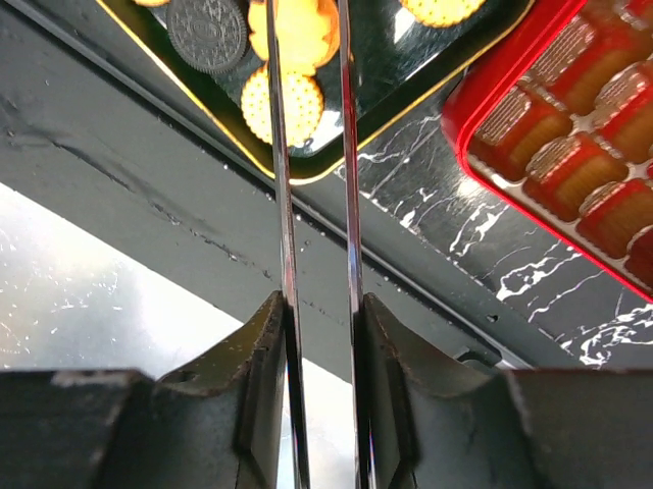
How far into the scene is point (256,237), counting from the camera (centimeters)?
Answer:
30.2
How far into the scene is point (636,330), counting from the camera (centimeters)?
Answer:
32.8
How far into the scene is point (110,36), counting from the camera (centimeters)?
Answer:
24.2
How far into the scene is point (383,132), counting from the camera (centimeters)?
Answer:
25.4
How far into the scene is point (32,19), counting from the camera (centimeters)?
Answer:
23.7
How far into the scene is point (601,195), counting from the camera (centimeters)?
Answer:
26.3
